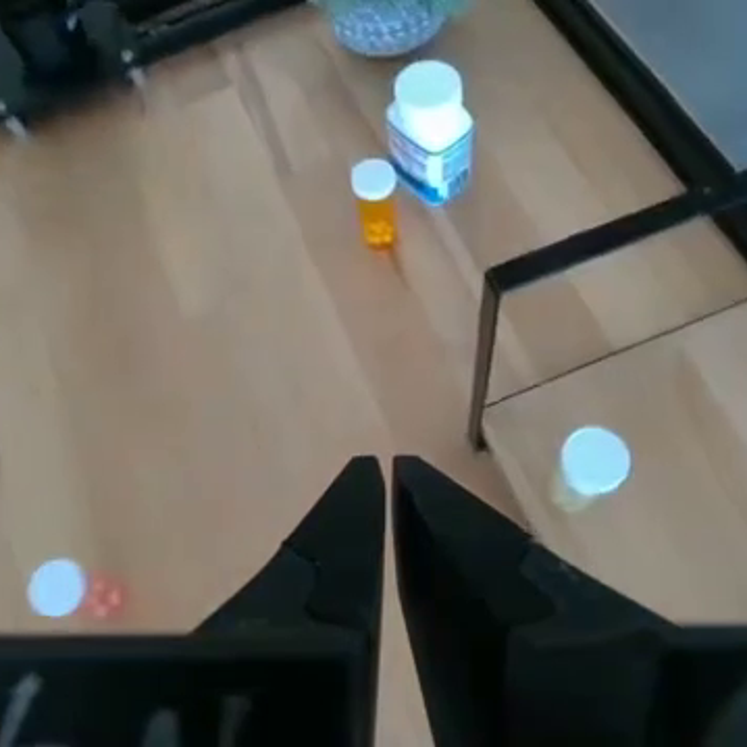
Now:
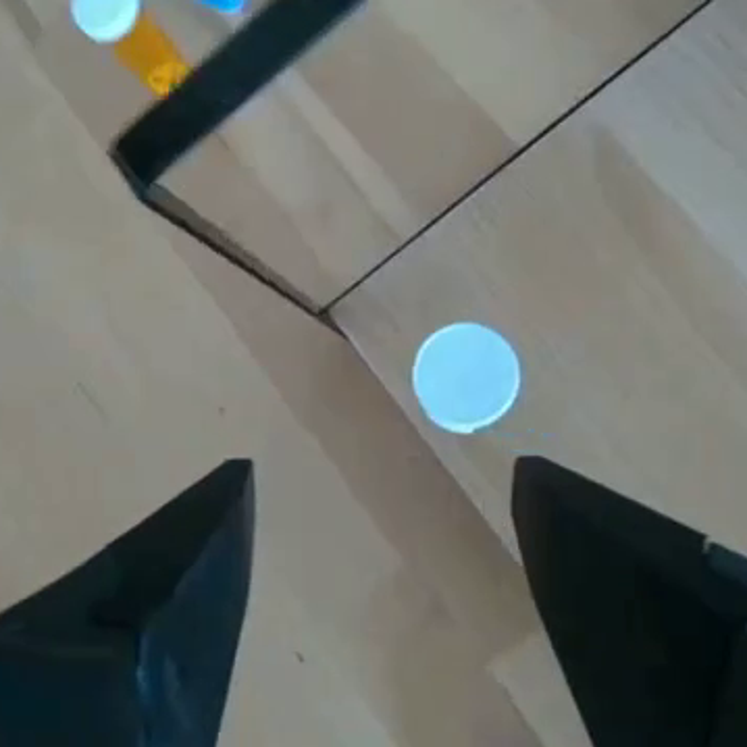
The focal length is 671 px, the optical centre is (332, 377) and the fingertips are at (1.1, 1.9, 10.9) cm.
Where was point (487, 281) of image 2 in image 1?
[592, 421]
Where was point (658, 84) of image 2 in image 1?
[721, 335]
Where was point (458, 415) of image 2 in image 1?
[595, 477]
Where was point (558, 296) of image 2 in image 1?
[636, 444]
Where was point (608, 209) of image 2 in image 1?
[678, 400]
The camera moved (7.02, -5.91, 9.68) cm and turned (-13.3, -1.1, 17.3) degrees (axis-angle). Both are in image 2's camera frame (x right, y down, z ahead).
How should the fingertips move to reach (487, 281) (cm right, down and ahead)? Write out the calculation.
Match in image 1: (592, 421)
Lens distortion: small
Corrected for the turn = (592, 421) rotated by (13.3, 1.1, -17.3) degrees = (591, 181)
Shift in x = 591 - 487 = 104 px
Pixels from centre = 591 - 332 = 259 px
Depth = (focal length * move right - pixels from centre * move ahead) / shift = (671 * 7.02 - 259 * 9.68) / 104 = (4710.42 - 2507.12) / 104 = 2203.3 / 104 = 21.2 cm
Right of the camera = (x - centre x) * depth / focal length = (487 - 332) * 21.2 / 671 = 4.9 cm
Down from the camera = (y - centre y) * depth / focal length = (281 - 377) * 21.2 / 671 = -3.0 cm
Offset = (right, down, depth) - fingertips = (4.9, -3.0, 21.2) - (1.1, 1.9, 10.9) = (3.8, -4.9, 10.3) cm
Between the fingers? no
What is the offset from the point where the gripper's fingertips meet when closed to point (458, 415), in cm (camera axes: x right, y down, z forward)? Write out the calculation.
Match in image 1: (595, 477)
Lens distortion: small
Corrected for the turn = (595, 477) rotated by (13.3, 1.1, -17.3) degrees = (606, 237)
Shift in y = 237 - 415 = -178 px
Pixels from centre = 237 - 377 = -140 px
Depth = (focal length * move down - pixels from centre * move ahead) / shift = (671 * (-5.91) - (-140) * 9.68) / (-178) = (-3965.61 - (-1355.2)) / (-178) = -2610.41 / (-178) = 14.7 cm
Right of the camera = (x - centre x) * depth / focal length = (458 - 332) * 14.7 / 671 = 2.8 cm
Down from the camera = (y - centre y) * depth / focal length = (415 - 377) * 14.7 / 671 = 0.8 cm
Offset = (right, down, depth) - fingertips = (2.8, 0.8, 14.7) - (1.1, 1.9, 10.9) = (1.7, -1.1, 3.8) cm
Between the fingers? no
